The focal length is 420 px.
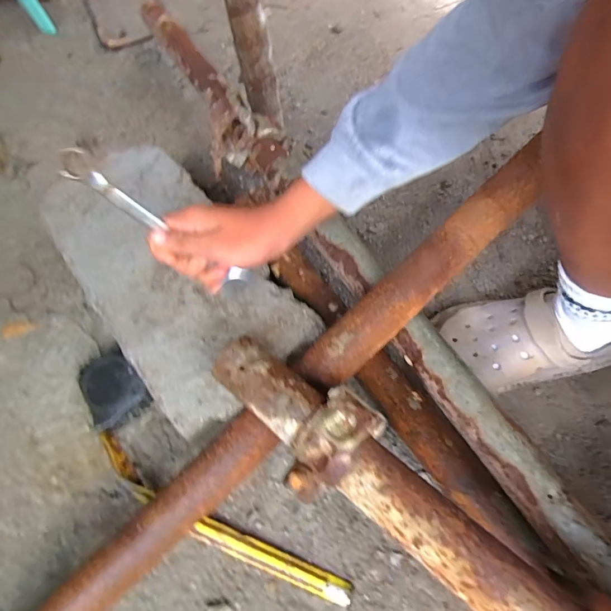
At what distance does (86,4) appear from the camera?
0.969m

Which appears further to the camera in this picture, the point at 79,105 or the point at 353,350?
the point at 79,105

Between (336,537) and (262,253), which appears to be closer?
(262,253)

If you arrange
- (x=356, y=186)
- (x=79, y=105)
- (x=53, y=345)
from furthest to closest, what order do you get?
(x=79, y=105)
(x=53, y=345)
(x=356, y=186)

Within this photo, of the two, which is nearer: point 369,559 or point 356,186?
point 356,186

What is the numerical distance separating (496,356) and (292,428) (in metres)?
0.280

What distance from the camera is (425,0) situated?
3.045 feet

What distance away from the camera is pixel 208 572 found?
0.457 metres

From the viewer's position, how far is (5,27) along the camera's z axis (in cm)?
94.8

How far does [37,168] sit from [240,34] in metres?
0.451

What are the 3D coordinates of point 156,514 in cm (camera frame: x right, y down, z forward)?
(-13.3, 18.6, 37.8)

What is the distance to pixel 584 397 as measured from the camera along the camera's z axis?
0.517 meters

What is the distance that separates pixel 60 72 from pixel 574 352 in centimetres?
103.5

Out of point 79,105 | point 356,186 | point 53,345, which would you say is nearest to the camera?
point 356,186

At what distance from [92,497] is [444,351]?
0.435 m

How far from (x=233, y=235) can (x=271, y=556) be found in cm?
34.0

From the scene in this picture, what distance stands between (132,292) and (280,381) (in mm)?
231

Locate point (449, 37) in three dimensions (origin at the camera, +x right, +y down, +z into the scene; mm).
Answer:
(106, -196, 311)

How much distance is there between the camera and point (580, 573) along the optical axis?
0.337 meters

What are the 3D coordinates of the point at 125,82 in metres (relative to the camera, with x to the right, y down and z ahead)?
(-0.352, -0.437, 0.831)

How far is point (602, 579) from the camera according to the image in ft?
1.085

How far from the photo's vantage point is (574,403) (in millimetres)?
514

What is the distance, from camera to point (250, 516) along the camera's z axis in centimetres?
47.8
